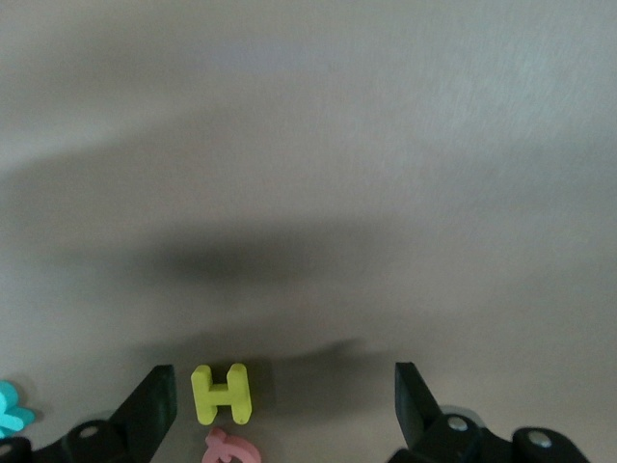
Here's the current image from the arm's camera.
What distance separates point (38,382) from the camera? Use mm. 224 mm
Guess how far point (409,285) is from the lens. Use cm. 19.0 cm
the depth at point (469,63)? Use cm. 17.2 cm
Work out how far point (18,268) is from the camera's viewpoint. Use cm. 21.5 cm
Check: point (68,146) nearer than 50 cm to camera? Yes
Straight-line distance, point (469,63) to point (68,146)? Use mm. 210 mm
